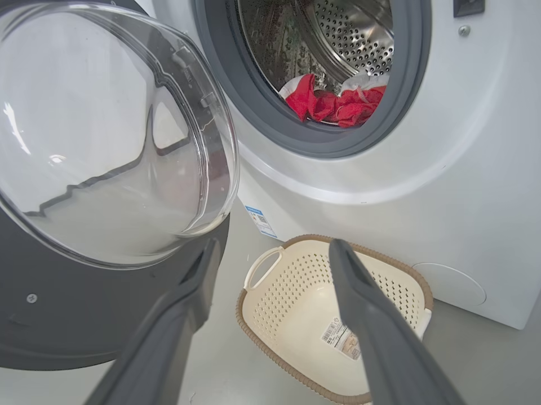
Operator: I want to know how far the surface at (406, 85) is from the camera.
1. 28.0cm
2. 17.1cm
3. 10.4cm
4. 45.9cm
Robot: 1
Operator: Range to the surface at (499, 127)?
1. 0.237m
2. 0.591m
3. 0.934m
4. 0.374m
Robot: 1
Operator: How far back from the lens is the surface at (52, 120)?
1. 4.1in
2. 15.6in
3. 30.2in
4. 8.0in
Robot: 4
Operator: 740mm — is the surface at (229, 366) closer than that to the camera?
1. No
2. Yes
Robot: 2
